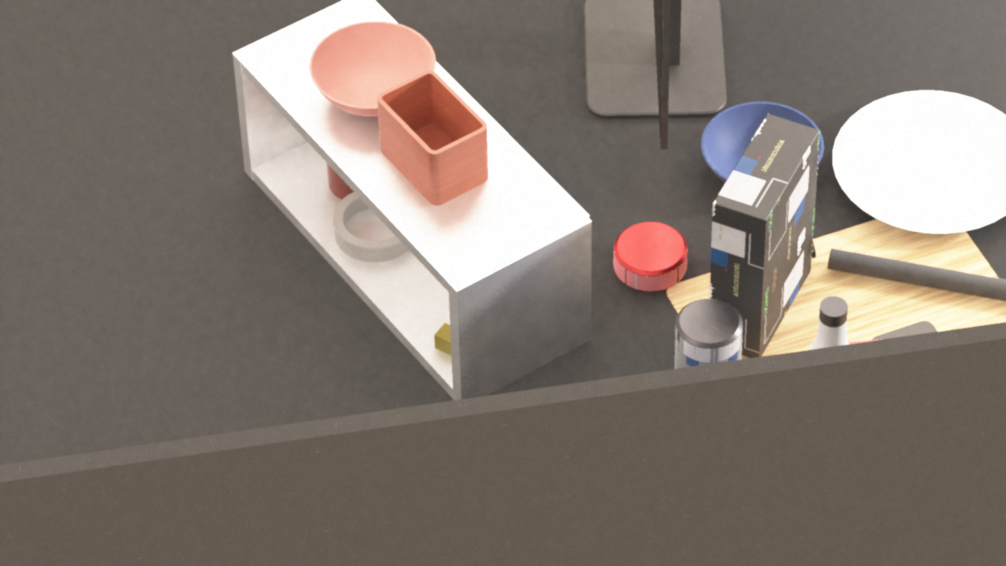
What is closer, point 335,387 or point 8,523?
point 8,523

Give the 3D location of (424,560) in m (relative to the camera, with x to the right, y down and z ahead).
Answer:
(-0.074, 0.264, 3.368)

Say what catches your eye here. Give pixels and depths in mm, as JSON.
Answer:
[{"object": "box", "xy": [765, 229], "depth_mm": 3850}, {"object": "bin", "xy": [433, 137], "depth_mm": 3985}]

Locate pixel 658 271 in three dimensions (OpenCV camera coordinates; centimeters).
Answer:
(17.8, -1.3, 406.0)

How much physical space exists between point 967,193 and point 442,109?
25.87 inches

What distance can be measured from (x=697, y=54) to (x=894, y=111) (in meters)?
0.26

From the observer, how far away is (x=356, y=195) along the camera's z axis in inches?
163.13

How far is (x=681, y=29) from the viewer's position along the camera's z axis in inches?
172.06

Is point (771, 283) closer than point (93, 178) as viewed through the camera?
Yes

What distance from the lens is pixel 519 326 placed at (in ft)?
12.92

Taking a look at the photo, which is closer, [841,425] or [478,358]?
[841,425]

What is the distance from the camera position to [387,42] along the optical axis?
4.06m

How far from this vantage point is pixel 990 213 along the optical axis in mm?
4136

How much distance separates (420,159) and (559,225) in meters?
0.17

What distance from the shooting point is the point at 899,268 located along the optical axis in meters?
4.07

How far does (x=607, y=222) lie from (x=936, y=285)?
39.4cm

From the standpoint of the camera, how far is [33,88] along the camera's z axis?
433.5 centimetres

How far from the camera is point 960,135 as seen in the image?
4.24m
